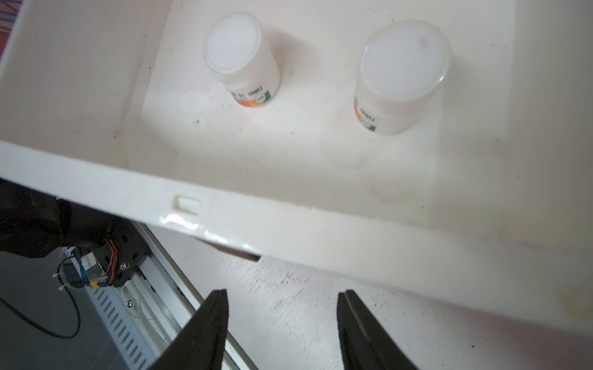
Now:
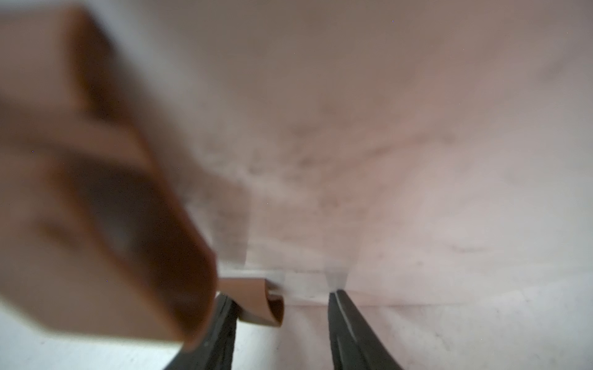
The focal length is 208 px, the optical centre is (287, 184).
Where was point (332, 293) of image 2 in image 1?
on the gripper
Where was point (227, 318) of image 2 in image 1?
on the gripper
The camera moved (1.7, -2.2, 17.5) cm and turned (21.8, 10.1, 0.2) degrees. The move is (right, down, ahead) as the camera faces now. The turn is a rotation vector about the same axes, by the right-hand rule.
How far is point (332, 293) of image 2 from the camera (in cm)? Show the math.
Same point in image 1: it moves with the camera, so can't triangulate
Estimated depth ~ 9.0 cm
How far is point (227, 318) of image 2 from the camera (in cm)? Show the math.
Same point in image 1: it moves with the camera, so can't triangulate
Estimated depth ~ 7.6 cm
